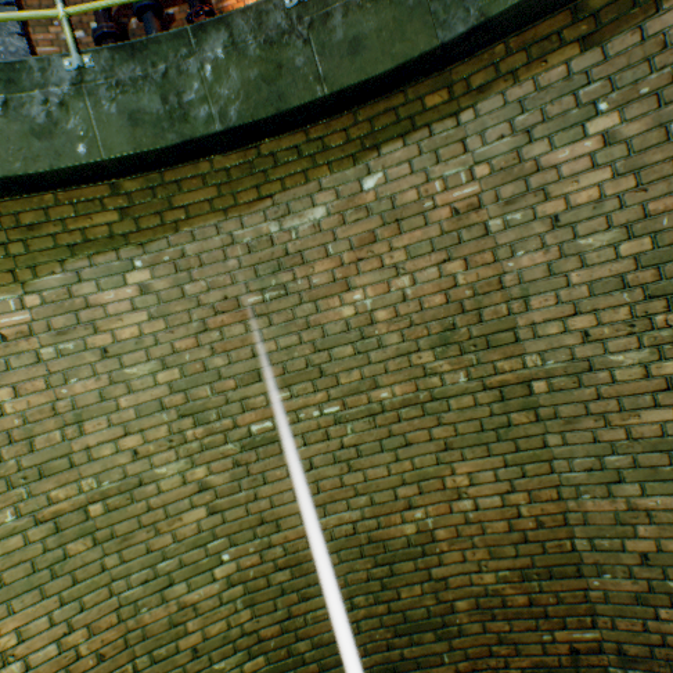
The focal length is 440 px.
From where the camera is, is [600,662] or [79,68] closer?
[79,68]

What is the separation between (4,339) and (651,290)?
3980mm

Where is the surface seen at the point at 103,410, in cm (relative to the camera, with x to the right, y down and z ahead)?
(-160, 51, 299)

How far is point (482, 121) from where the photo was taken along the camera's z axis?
2.85 meters

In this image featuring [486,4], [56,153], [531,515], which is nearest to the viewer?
[486,4]

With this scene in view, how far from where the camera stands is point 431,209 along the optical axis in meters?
3.01

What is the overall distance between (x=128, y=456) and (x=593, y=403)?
309cm

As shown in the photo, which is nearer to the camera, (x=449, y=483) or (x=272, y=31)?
(x=272, y=31)

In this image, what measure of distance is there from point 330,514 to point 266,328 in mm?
1453

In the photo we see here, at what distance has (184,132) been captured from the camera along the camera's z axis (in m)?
2.80

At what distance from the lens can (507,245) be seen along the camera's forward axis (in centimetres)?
291

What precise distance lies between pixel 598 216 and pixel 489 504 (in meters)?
2.01

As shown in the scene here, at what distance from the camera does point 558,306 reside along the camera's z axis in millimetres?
2842

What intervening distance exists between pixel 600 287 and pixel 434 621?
2614mm

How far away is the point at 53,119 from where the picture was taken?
2664 mm

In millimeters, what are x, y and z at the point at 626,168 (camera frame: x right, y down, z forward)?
(1652, -962, 2575)

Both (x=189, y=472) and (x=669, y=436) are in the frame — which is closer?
(x=669, y=436)

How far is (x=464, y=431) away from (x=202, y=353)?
1935 mm

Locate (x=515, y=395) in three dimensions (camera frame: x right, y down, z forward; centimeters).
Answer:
(120, 39, 302)

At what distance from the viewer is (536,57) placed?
2664 mm

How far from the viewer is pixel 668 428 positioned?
8.88ft

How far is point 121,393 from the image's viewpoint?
9.93ft

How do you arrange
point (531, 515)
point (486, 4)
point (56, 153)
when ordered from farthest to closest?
point (531, 515) → point (56, 153) → point (486, 4)
